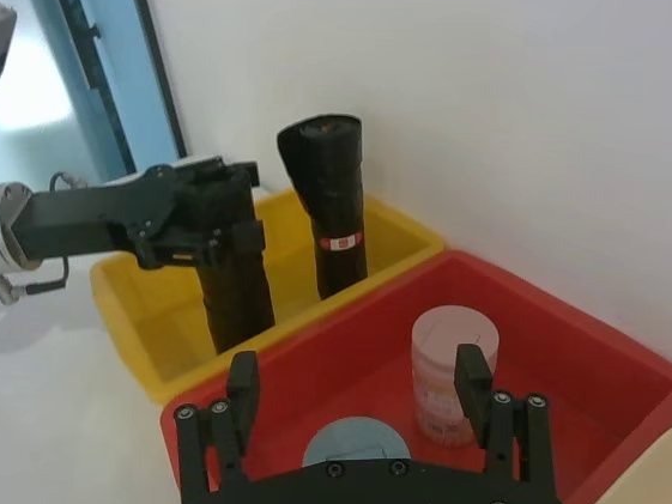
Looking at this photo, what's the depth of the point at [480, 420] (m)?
The depth is 0.146 m.
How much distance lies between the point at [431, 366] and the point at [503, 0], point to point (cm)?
Somewhere around 21.1 cm.
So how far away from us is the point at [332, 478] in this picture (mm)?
Estimated at 110 mm.
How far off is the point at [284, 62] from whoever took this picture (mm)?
Around 483 mm.
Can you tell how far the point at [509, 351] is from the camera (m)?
Around 0.340 m.
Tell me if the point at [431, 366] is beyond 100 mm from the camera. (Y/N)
Y
